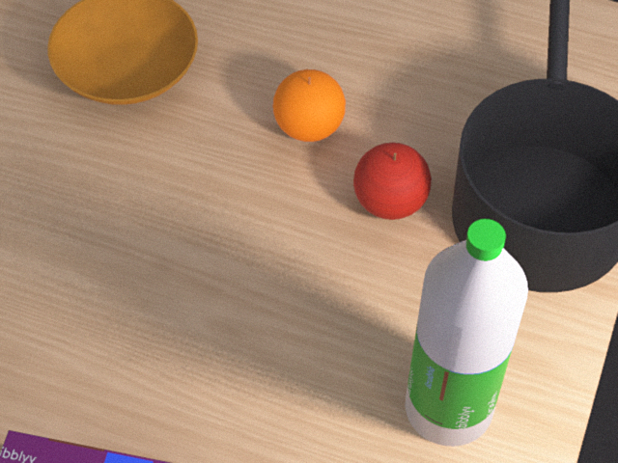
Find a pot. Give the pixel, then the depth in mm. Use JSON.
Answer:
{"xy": [545, 172], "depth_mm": 1446}

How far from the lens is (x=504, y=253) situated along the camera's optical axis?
105.9cm

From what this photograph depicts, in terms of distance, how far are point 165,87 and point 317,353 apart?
360mm

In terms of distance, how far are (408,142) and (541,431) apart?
1.232ft

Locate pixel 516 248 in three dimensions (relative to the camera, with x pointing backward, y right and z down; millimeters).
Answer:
(-1308, 209, 17)

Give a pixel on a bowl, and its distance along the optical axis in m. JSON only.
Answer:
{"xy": [123, 48], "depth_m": 1.543}

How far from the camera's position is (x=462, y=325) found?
3.521ft

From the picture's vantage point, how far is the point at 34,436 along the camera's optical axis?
1230mm

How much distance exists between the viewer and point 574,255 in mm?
1300

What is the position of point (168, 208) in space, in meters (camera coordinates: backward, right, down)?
(-1.421, -0.154, -0.025)

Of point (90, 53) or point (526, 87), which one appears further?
point (90, 53)

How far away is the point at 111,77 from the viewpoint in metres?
1.52

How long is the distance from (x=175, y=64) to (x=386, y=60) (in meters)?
0.25

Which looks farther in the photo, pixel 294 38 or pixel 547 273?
pixel 294 38

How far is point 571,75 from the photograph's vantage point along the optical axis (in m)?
1.53

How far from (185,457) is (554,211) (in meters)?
0.48

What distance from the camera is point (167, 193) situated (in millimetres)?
1432

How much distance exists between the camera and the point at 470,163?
1.43 meters

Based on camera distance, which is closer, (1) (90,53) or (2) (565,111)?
(2) (565,111)
